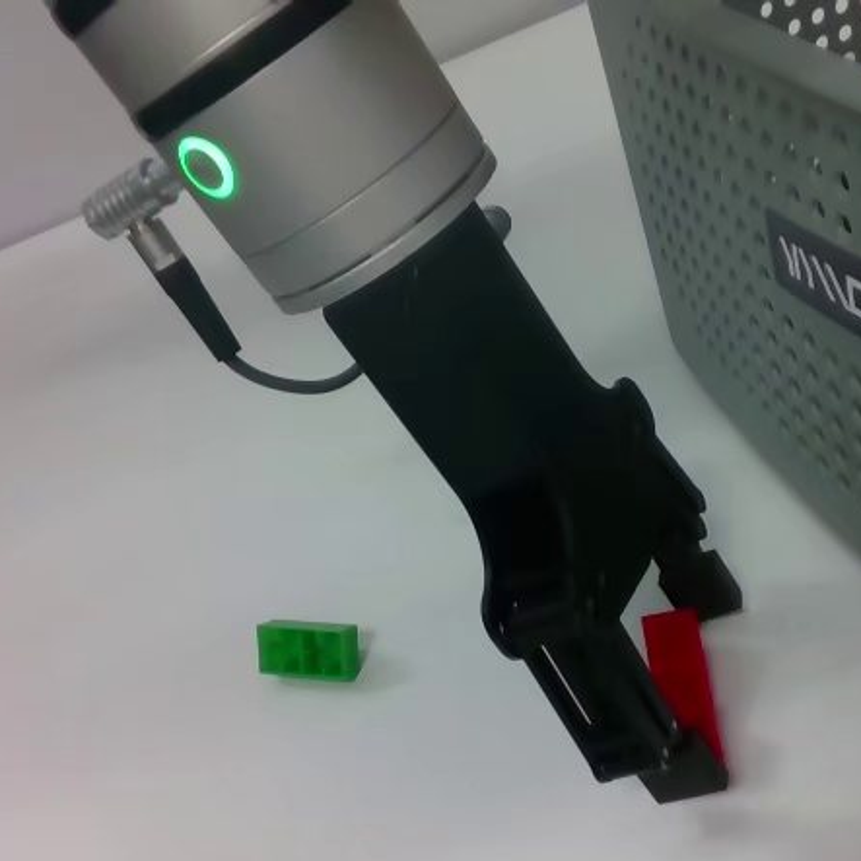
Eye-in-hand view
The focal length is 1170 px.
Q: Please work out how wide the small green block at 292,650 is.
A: 0.7 inches.
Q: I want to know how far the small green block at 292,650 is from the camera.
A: 14.6 inches.
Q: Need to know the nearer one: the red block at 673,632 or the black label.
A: The black label.
